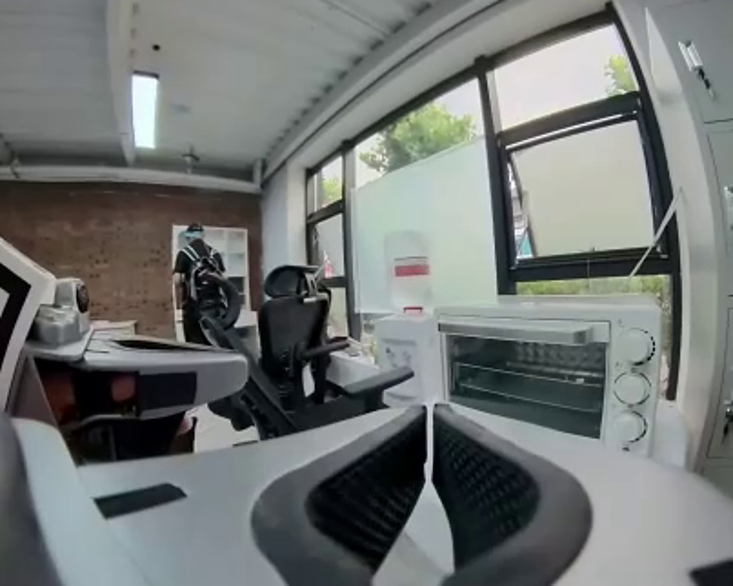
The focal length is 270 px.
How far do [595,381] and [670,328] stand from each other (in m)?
1.105

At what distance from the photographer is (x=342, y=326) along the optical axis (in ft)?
9.812

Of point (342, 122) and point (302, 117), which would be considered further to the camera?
point (302, 117)

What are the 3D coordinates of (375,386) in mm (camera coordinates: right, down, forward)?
(22, 287, 833)

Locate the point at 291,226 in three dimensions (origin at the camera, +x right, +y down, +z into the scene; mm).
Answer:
(-917, -786, 3315)

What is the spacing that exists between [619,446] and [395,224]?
2.122m

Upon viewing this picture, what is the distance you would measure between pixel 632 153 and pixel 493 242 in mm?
943

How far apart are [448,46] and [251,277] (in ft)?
11.678

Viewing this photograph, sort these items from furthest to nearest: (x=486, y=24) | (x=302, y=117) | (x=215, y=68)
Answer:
1. (x=302, y=117)
2. (x=215, y=68)
3. (x=486, y=24)

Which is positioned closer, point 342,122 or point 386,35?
point 386,35

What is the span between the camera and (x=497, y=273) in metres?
1.463

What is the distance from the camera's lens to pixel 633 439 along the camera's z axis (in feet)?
0.816

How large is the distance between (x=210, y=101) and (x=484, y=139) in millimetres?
2551

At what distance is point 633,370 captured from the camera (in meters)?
0.260

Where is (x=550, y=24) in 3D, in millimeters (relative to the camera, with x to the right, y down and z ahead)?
(1005, -1631, 958)

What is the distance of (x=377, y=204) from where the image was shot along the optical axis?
2.402m

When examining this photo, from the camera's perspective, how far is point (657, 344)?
0.765ft

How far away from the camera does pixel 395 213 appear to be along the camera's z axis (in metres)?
2.223

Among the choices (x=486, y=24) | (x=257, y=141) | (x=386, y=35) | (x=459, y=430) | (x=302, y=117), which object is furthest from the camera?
(x=257, y=141)

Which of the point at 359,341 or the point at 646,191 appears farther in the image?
the point at 359,341

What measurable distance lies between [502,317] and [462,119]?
1791 mm

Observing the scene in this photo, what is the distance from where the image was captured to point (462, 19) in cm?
116.6

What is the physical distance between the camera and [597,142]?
996 millimetres
